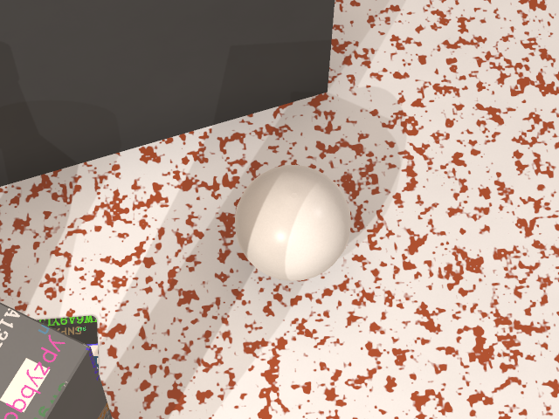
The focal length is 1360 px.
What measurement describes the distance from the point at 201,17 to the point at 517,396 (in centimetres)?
23.6

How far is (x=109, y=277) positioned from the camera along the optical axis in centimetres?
68.0

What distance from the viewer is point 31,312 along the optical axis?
0.67m

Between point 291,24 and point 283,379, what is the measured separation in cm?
17.3

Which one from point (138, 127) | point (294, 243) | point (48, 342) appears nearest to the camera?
point (48, 342)

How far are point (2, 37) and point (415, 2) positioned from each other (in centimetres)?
26.0

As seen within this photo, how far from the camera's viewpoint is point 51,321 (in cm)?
66.7

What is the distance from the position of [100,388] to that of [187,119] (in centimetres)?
22.5

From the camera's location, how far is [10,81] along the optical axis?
2.054 ft

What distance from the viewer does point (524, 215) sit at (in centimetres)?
69.9

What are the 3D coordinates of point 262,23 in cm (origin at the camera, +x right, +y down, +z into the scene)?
(-0.8, -9.0, 65.4)

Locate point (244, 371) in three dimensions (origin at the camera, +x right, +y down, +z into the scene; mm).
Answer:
(-17, 78, 657)

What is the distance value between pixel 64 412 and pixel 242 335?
0.19m

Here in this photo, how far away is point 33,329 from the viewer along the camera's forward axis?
0.48 meters

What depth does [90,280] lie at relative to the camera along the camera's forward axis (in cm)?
67.9

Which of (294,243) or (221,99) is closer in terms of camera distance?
(294,243)

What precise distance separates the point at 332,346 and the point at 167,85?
0.15m

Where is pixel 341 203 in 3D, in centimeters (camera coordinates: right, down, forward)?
(2.9, -0.3, 64.9)

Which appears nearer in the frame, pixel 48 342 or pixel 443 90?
pixel 48 342

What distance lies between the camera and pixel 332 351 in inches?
26.10

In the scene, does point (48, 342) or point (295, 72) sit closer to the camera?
point (48, 342)

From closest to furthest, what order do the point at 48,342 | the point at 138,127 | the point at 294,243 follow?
1. the point at 48,342
2. the point at 294,243
3. the point at 138,127

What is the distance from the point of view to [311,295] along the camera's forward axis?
676 millimetres
